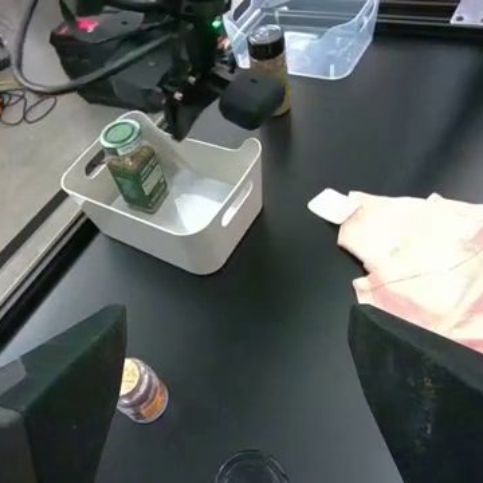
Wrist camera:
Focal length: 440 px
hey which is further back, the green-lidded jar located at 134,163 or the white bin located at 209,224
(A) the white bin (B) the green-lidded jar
B
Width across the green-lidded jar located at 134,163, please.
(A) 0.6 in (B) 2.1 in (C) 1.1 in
B
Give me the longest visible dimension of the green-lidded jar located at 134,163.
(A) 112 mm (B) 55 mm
A
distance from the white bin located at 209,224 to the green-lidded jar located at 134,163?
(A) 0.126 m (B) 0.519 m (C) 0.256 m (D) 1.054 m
A
